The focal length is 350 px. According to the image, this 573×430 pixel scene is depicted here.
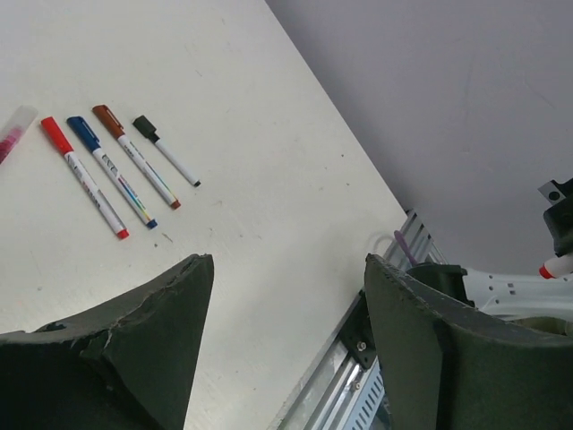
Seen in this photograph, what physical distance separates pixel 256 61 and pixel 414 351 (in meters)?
0.62

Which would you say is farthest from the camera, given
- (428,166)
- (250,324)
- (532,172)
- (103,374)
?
(428,166)

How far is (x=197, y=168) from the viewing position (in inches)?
17.60

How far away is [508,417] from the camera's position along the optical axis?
0.06 metres

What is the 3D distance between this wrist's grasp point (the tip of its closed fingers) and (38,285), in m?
0.26

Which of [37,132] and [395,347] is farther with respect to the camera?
[37,132]

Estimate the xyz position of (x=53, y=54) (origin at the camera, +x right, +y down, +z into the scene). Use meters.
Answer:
(-0.255, -0.179, 0.379)

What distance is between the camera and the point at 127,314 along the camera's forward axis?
8.1 centimetres

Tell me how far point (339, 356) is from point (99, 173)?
37.9 cm

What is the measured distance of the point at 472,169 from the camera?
0.68 meters

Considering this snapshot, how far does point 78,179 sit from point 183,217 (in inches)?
4.48

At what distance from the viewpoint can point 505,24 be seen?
1.808 ft

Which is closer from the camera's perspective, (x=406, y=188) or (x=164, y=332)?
(x=164, y=332)

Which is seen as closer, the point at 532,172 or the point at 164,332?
the point at 164,332

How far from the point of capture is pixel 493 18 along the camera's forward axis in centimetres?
55.6

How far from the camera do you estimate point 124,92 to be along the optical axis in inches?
16.48

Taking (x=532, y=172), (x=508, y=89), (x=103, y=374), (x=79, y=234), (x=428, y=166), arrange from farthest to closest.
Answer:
(x=428, y=166) → (x=532, y=172) → (x=508, y=89) → (x=79, y=234) → (x=103, y=374)

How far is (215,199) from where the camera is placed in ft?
1.47

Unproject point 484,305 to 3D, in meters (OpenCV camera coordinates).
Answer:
(0.258, 0.114, 0.454)

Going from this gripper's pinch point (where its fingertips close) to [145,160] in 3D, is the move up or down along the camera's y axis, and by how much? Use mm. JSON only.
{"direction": "up", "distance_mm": 83}

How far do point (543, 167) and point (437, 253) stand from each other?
0.27 meters

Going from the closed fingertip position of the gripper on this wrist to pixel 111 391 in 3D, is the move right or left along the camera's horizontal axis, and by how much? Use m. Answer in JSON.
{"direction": "left", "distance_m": 0.034}

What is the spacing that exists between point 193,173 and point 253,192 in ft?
0.30

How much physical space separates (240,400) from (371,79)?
24.44 inches

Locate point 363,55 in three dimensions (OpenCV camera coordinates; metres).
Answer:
(0.151, -0.325, 0.694)

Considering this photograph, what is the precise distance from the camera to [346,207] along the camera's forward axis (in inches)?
24.49

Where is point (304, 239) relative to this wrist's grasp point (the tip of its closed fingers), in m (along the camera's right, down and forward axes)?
(0.027, 0.013, 0.376)
